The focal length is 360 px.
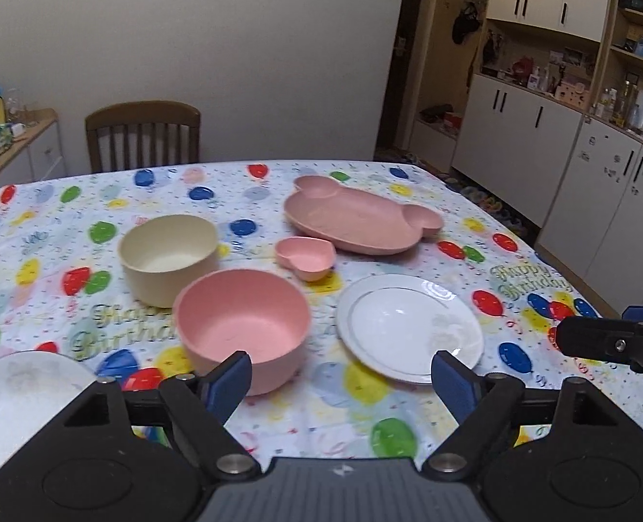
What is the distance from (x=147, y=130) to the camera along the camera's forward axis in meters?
1.123

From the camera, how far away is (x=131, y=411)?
0.278 ft

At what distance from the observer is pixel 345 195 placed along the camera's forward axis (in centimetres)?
56.7

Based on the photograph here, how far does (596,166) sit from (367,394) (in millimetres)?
2042

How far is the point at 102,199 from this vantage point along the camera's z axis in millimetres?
519

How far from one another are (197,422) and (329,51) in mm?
1409

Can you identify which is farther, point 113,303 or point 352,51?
point 352,51

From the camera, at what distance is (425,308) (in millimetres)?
391

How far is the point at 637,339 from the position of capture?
0.111 meters

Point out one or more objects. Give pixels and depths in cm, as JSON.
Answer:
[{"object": "cream bowl", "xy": [170, 258], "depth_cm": 40.8}, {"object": "wooden chair", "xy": [143, 135], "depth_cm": 112.8}, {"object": "small pink heart-shaped dish", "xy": [306, 256], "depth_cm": 44.7}, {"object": "pink bear-shaped divided plate", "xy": [361, 222], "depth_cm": 53.4}, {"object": "pink round bowl", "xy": [242, 323], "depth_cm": 34.2}]

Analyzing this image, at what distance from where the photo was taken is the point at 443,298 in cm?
40.1

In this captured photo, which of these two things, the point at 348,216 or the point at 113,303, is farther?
the point at 348,216

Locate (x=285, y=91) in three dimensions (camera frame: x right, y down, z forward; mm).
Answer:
(-140, -637, 1252)

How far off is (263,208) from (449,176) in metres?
2.536

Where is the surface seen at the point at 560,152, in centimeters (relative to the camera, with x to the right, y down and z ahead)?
(141.9, -66.9, 175.6)

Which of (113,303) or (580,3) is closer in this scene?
(113,303)

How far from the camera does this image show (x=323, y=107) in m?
1.343

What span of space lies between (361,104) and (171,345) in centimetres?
133.0
